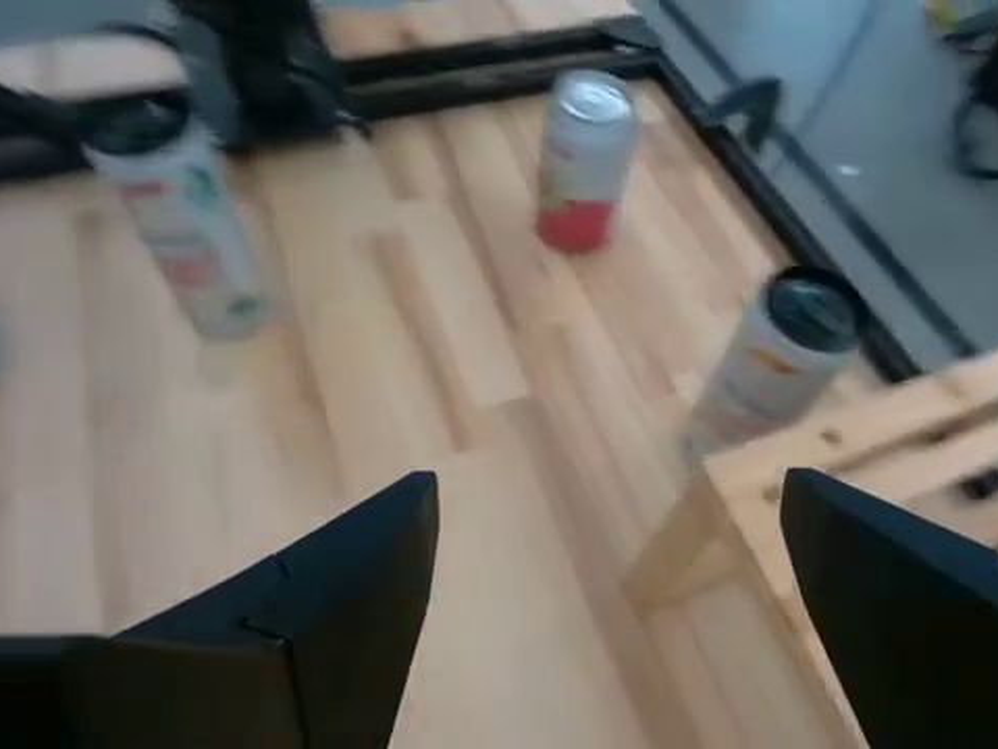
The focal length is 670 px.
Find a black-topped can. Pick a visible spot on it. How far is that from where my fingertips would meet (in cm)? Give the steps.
Where the fingertips would meet: at (619, 494), depth ≈ 10.9 cm
Black-topped can: at (150, 148), depth ≈ 33.9 cm
Ahead = object depth − fingertip depth = 33.9 − 10.9 = 23.0 cm
Right of the fingertips ≈ -21.6 cm
Down from the fingertips ≈ -13.6 cm
Distance = √(ahead² + right² + down²) = √(23.0² + (-21.6)² + (-13.6)²) = 34.4 cm
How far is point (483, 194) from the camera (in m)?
0.563
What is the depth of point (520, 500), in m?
0.420
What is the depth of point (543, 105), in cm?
63.8
